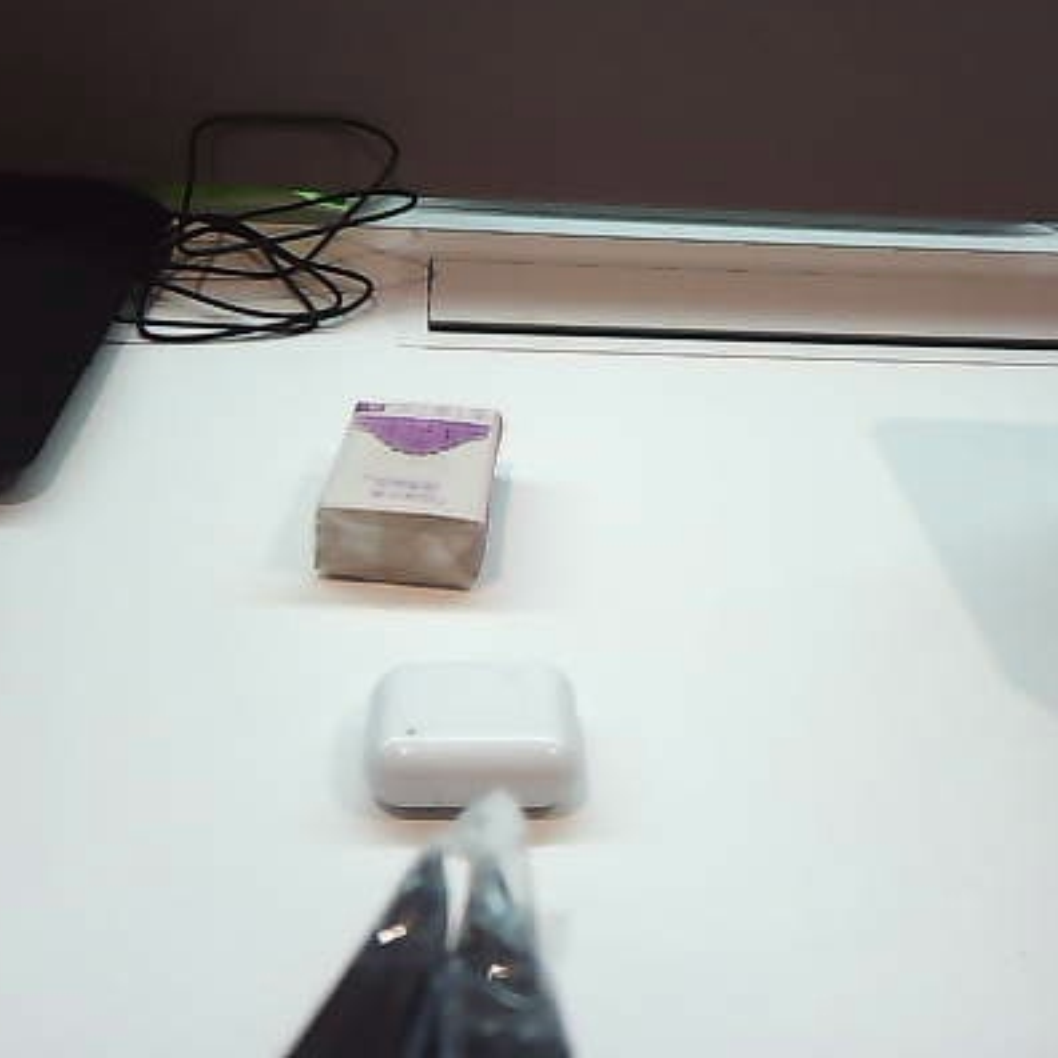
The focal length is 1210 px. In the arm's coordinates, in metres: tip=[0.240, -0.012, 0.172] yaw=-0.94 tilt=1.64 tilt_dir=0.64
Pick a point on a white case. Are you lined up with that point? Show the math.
White case: pixel (471, 733)
Spot straight below the gripper: below the image
Error right in the image ≈ -0.012 m
Error up in the image ≈ 0.180 m
Image right, in the arm's axes = (cos(yaw), sin(yaw)) = (cos(-0.94), sin(-0.94)) = (0.590, -0.808)
Image up, in the arm's axes = (-sin(yaw), cos(yaw)) = (0.808, 0.590)
Move = error right · image right + error up · image up = -0.012 · (0.590, -0.808) + 0.180 · (0.808, 0.590) = (0.138, 0.116) m
New position = tip + move = (0.240, -0.012) + (0.138, 0.116) = (0.378, 0.104) m
Length of the move = √(0.138² + 0.116²) = 0.180 m
Lined up (within 0.02 m)? 0.180 ≥ 0.02, so no
